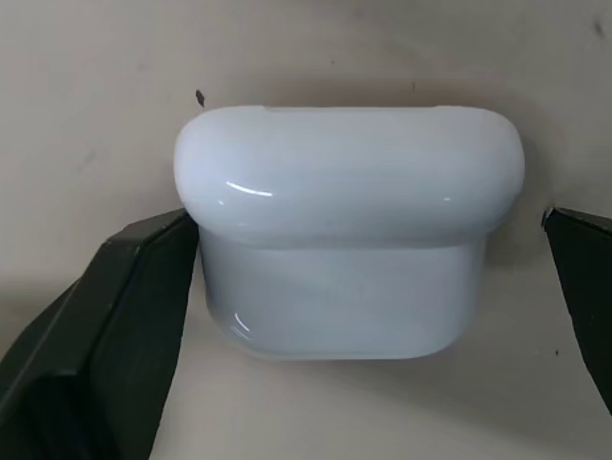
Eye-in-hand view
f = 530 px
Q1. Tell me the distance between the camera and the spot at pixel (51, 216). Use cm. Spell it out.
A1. ten centimetres

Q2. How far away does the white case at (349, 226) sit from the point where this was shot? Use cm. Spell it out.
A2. seven centimetres

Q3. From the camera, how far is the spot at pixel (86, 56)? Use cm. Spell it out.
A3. nine centimetres

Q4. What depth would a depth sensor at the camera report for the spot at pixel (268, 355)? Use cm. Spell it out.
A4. ten centimetres

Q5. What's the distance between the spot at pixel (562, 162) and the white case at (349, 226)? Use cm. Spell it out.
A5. five centimetres

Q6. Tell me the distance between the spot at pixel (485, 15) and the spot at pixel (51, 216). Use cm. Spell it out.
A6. nine centimetres

